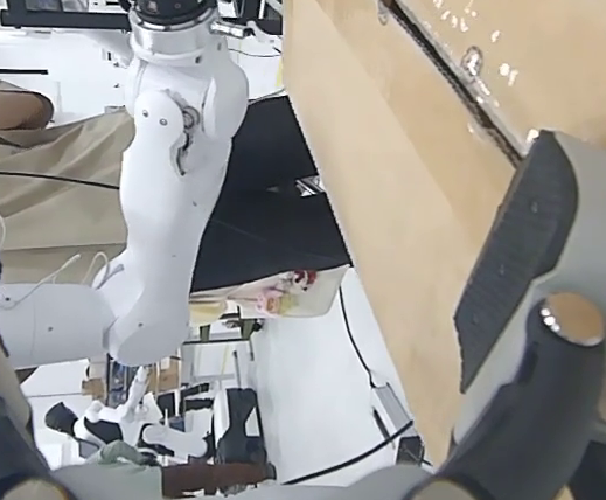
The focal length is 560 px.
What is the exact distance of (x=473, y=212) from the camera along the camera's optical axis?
0.151 m

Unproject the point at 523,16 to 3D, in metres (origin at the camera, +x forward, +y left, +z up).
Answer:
(0.118, -0.049, 0.049)

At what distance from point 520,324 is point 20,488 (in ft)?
0.206

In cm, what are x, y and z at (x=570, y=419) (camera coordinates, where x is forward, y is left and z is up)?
(7.4, -3.1, -2.0)

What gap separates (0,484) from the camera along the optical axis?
67mm

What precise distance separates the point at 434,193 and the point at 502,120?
0.044 m

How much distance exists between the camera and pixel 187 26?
433 millimetres

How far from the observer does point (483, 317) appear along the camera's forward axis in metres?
0.095

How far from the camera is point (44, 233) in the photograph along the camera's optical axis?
79.3 cm

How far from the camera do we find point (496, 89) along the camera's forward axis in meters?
0.130

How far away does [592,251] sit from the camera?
8.5 cm

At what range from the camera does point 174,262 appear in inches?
22.92

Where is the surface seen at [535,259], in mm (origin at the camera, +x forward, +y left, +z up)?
(88, -35, -2)

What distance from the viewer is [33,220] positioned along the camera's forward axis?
2.603 ft

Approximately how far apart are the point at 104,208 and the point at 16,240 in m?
0.127
